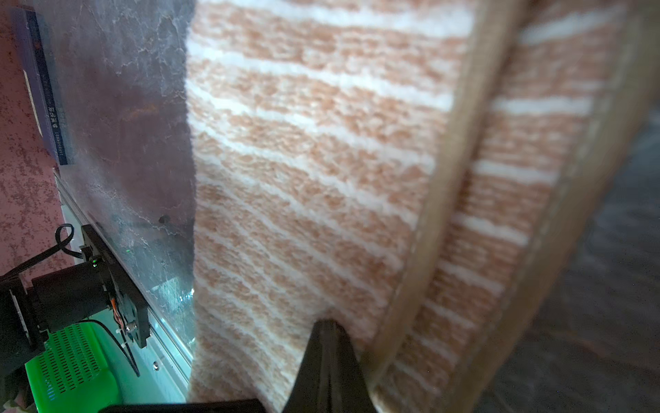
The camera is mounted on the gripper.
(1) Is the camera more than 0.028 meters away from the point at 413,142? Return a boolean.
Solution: True
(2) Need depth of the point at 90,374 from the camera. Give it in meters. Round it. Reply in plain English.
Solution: The point at 90,374 lies at roughly 0.48 meters from the camera.
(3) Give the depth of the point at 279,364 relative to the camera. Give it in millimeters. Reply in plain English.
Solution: The estimated depth of the point at 279,364 from the camera is 115 millimeters.
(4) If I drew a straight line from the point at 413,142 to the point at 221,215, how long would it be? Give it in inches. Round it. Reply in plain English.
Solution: The real-world distance between the point at 413,142 and the point at 221,215 is approximately 4 inches.
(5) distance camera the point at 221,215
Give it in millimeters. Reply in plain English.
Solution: From the viewpoint of this photo, the point at 221,215 is 116 millimeters away.
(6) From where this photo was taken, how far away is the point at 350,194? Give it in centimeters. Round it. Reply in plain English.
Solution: The camera is separated from the point at 350,194 by 7 centimeters.
